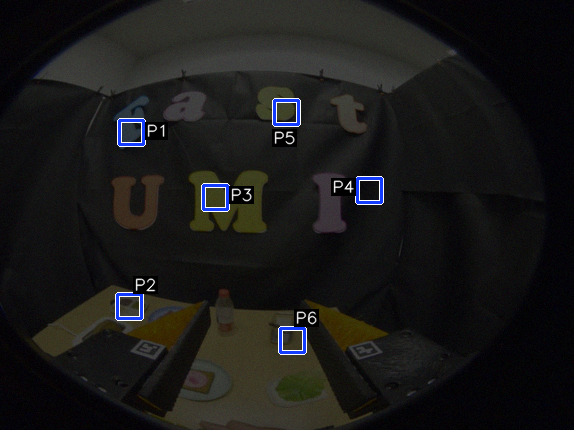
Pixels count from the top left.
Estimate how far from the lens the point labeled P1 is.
675 millimetres
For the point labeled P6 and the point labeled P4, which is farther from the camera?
the point labeled P4
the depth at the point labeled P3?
808 millimetres
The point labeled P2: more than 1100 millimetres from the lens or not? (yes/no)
no
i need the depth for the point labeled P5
830 millimetres
